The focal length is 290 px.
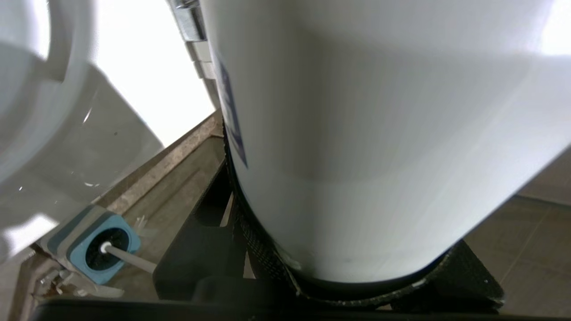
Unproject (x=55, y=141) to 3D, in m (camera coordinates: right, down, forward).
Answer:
(-0.175, -0.016, 0.216)

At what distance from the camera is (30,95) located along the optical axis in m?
0.242

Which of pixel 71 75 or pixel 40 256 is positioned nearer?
pixel 71 75

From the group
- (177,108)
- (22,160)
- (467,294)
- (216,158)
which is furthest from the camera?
(216,158)

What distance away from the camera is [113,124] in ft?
0.815

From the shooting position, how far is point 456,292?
0.220 feet

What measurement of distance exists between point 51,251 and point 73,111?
42.1 cm

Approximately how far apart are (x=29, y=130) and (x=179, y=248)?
0.770 feet

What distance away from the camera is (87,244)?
49.6cm

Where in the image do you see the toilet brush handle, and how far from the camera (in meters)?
(131, 261), 0.499 meters

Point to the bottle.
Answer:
(379, 134)

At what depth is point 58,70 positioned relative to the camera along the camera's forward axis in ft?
0.803

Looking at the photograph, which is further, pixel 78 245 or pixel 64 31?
pixel 78 245

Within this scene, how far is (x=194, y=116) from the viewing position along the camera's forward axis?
324 millimetres

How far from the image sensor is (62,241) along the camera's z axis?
1.642 feet

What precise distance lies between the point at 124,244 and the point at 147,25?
1.508 feet

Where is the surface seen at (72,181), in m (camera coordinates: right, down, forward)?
(-0.173, 0.016, 0.231)

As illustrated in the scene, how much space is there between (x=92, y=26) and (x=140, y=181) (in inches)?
21.52

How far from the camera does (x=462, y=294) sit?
6.7 cm
